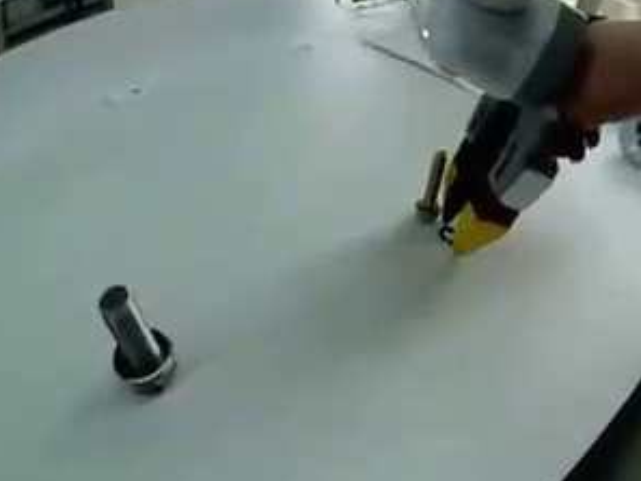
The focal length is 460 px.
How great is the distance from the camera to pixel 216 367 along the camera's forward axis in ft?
0.841

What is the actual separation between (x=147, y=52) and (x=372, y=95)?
15.02 inches

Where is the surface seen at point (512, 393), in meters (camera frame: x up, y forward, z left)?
(-0.088, 0.243, -0.114)

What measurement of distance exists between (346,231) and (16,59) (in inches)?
34.38

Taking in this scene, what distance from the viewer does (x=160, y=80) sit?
1.828 feet

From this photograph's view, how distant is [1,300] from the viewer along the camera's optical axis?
0.294 metres

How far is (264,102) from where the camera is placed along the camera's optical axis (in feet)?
1.626

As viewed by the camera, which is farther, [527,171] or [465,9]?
[527,171]

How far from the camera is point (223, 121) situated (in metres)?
0.464

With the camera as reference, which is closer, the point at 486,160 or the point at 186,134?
the point at 486,160

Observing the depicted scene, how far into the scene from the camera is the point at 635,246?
347 mm

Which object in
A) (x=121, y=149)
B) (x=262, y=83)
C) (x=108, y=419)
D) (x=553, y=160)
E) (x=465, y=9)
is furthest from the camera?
(x=262, y=83)

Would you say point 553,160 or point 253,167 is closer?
point 553,160

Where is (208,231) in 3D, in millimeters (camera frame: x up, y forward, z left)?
(8, 340, 85)

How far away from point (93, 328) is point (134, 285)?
4.3cm

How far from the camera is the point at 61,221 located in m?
0.356

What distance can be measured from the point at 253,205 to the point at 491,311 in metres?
0.196

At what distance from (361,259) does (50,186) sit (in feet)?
1.030

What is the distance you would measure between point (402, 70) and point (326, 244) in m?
0.357

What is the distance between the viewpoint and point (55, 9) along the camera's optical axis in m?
3.345

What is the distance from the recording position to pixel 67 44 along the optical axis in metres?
0.758

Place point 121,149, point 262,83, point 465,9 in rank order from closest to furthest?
point 465,9, point 121,149, point 262,83

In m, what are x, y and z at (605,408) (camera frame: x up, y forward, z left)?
(-0.100, 0.233, -0.179)
